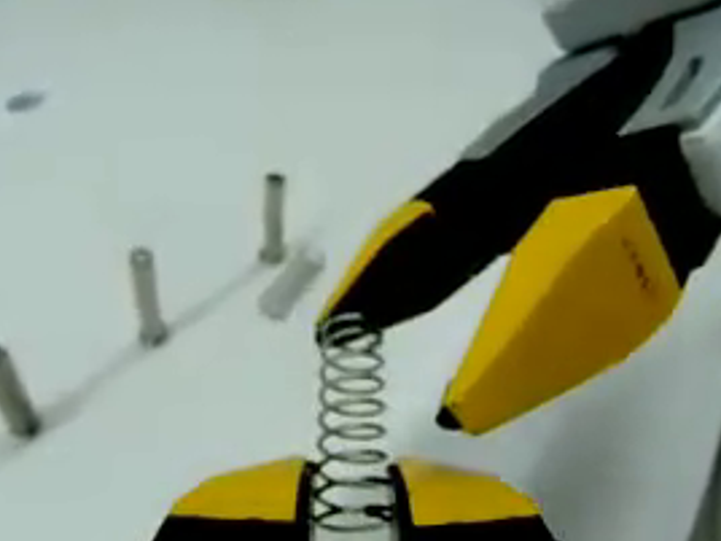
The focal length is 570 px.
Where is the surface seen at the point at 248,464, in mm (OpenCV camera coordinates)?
(-48, 87, 241)

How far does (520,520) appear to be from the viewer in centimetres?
8.4

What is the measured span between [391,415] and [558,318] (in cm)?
18.6

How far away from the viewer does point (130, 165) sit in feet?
1.296

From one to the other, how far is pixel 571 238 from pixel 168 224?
303mm

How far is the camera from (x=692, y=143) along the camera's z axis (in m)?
0.098

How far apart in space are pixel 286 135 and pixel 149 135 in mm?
113

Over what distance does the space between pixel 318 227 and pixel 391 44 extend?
37.3 centimetres

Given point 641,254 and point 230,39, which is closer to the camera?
point 641,254

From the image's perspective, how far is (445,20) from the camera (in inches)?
29.65

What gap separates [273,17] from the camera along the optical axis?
676 millimetres

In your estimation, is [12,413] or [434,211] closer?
[434,211]

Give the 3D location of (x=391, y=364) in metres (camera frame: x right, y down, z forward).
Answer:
(0.016, 0.049, 0.295)

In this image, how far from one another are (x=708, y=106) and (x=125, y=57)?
578 mm

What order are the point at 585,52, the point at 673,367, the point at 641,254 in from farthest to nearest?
the point at 673,367, the point at 585,52, the point at 641,254

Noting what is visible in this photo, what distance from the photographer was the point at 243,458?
0.243 meters

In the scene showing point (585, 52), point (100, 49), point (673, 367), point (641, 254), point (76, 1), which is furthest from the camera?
point (76, 1)

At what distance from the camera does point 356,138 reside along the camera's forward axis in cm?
46.2

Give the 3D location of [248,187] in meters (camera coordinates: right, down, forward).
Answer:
(-0.078, -0.058, 0.393)

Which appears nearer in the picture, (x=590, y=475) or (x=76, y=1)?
(x=590, y=475)

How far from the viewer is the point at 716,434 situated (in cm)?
27.4

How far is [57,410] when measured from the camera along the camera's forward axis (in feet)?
0.793

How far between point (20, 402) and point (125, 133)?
277 mm
